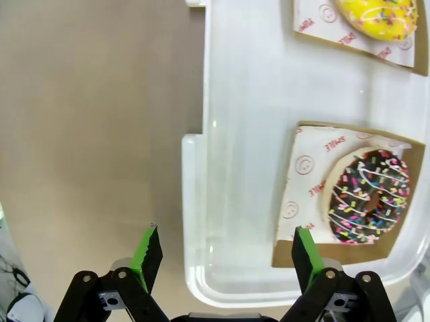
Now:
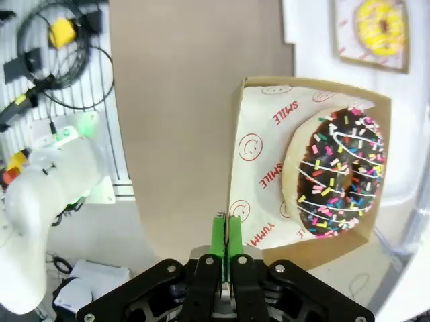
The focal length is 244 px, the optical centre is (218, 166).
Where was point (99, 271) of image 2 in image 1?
hidden
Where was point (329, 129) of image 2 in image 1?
moved
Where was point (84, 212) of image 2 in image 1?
hidden
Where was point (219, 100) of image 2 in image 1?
[85, 112]
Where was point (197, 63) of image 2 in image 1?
[60, 53]
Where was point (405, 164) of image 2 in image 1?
[408, 225]
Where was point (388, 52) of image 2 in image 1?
[396, 31]
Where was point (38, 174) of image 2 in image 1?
out of view
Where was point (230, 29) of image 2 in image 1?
out of view
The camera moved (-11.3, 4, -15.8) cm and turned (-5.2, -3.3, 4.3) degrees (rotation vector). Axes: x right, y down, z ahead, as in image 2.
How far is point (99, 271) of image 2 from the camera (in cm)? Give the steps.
Same point in image 1: hidden, so can't triangulate
Depth ≈ 164.0 cm
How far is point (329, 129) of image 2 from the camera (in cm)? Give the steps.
Same point in image 1: it moved, so can't triangulate
Depth ≈ 16.1 cm
